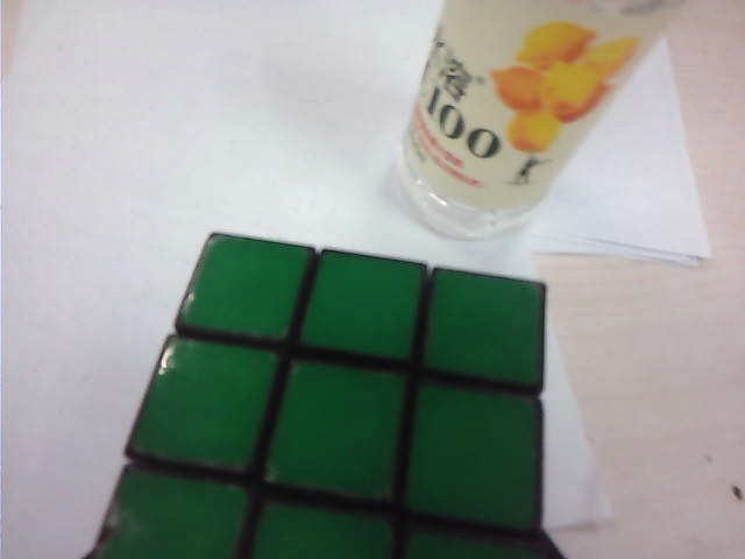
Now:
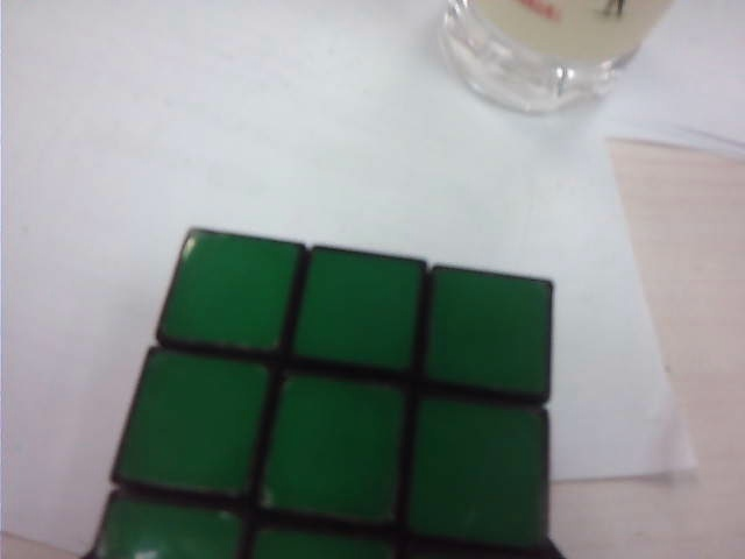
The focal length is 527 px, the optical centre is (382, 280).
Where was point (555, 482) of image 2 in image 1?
hidden
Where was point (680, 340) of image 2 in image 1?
[597, 414]
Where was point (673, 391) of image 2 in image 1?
[594, 456]
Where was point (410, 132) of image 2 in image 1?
hidden
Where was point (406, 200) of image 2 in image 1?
hidden
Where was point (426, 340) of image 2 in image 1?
moved
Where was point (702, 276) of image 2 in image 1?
[612, 360]
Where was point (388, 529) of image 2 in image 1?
moved
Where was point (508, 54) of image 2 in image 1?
[449, 205]
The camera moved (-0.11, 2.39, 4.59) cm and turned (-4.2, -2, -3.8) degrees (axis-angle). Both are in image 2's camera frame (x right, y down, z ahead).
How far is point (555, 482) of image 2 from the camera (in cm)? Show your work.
Match in image 1: hidden, so can't triangulate
Estimated depth ≈ 13.1 cm
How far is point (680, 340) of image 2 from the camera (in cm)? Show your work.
Match in image 1: (597, 414)
Lens distortion: small
Corrected for the turn = (597, 414) rotated by (4.2, 2, 3.8) degrees = (607, 390)
Parallax in x = 607 − 680 = -73 px
Pixels from centre = 607 − 382 = 225 px
Depth = (focal length × move right − pixels from centre × move ahead) ÷ parallax = (527 × (-0.11) − 225 × 4.59) ÷ (-73) = (-57.97 − 1032.75) ÷ (-73) = -1090.72 ÷ (-73) = 14.9 cm
